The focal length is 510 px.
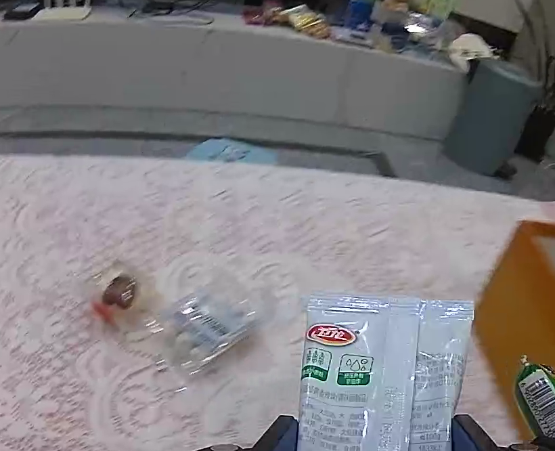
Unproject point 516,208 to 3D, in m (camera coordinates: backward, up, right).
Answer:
(-0.652, 0.031, 0.330)

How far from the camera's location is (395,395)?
0.472 ft

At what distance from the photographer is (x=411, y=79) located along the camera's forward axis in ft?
5.639

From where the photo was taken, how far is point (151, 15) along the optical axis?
5.278 feet

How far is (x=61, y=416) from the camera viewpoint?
0.304 meters

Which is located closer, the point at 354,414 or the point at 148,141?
the point at 354,414

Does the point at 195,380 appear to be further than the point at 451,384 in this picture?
Yes

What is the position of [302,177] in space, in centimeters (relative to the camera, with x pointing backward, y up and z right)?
(-60.8, 5.8, 2.9)

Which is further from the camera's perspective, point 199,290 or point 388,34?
point 388,34

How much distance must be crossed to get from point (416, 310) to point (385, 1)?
1803 mm

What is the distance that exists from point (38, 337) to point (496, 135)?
5.403 ft

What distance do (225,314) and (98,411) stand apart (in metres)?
0.121

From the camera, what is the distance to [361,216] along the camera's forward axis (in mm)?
560

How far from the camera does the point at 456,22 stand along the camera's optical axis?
1.826 meters

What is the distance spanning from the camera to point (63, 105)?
1632 millimetres

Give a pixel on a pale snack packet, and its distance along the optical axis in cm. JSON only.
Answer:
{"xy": [371, 411], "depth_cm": 14.1}

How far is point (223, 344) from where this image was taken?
0.354m

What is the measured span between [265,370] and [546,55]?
1.993 metres
